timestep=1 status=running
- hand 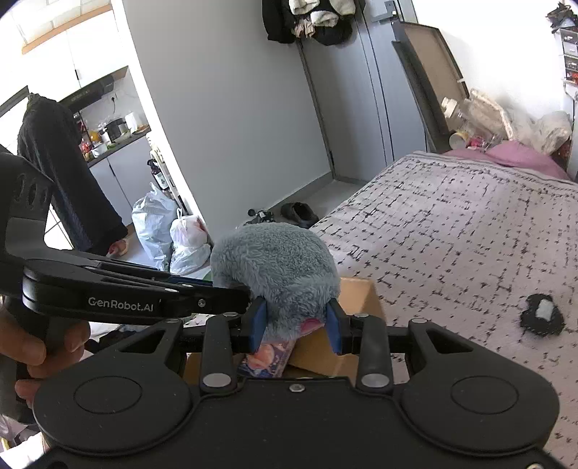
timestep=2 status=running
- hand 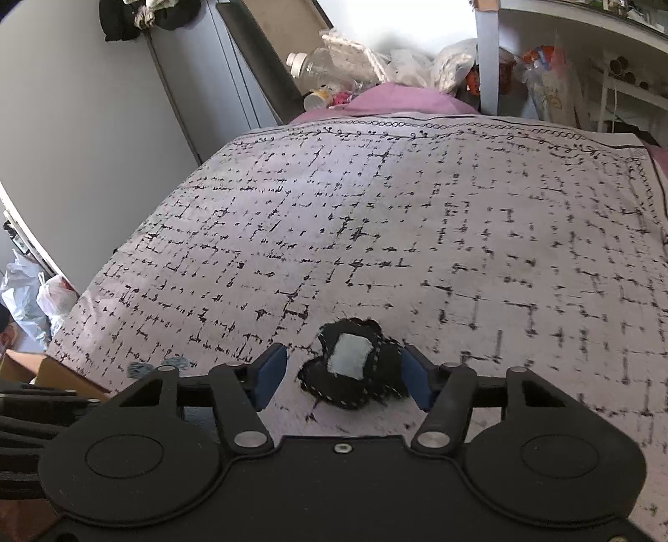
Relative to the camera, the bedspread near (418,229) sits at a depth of 0.268 metres.
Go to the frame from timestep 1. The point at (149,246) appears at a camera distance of 1.404 metres.
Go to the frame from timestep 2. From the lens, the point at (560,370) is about 0.151 metres away.
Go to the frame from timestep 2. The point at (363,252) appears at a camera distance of 0.268 metres.
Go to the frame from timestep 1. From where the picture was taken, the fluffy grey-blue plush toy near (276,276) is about 0.132 metres away.
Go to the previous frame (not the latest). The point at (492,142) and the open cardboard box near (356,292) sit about 0.745 metres from each other.
